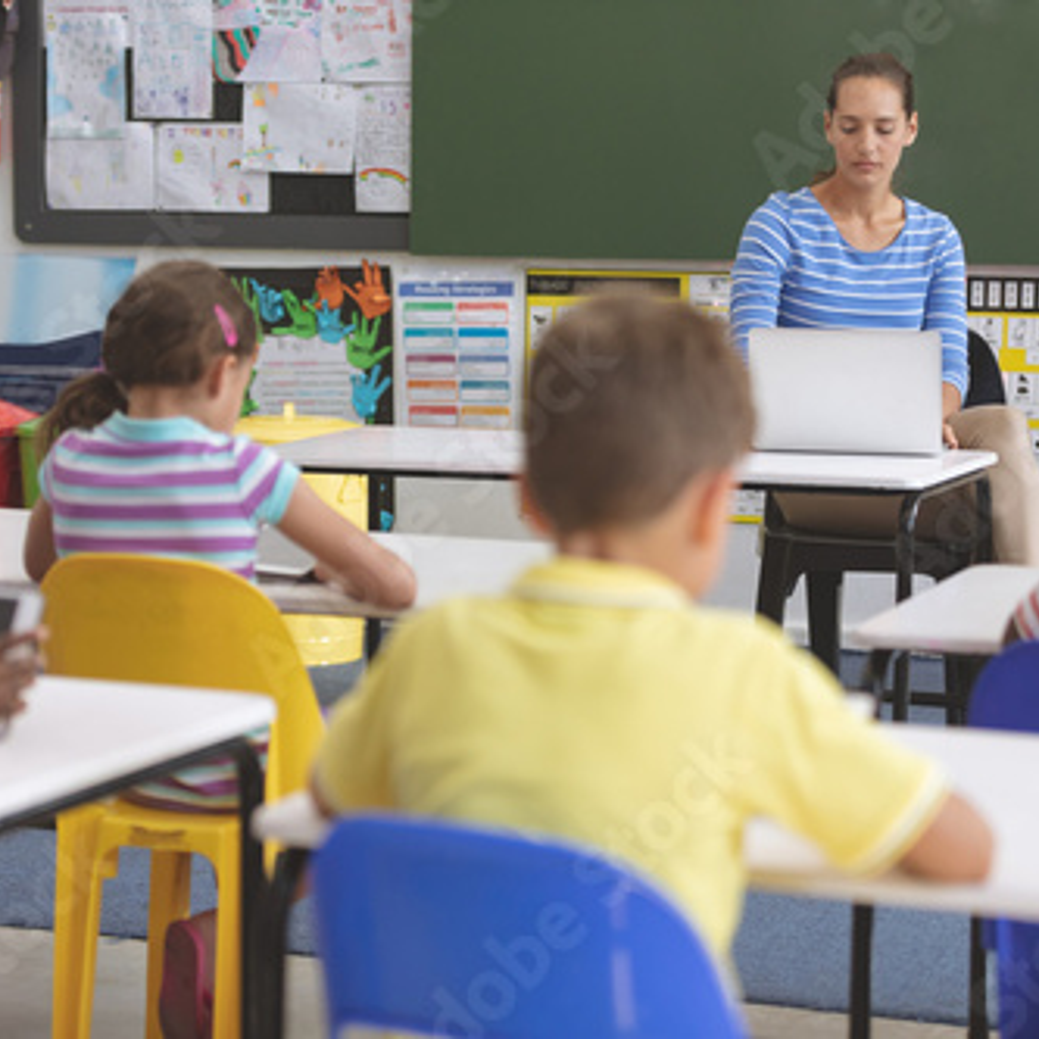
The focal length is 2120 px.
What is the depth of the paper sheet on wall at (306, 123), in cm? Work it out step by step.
Opposite edges: (243, 129), (356, 129)
Real size ~ 30.5 cm
Size in the image = 356 - 243 = 113 px
Depth = focal length * real size / size in the image = 2120 * 30.5 / 113 = 572.2 cm
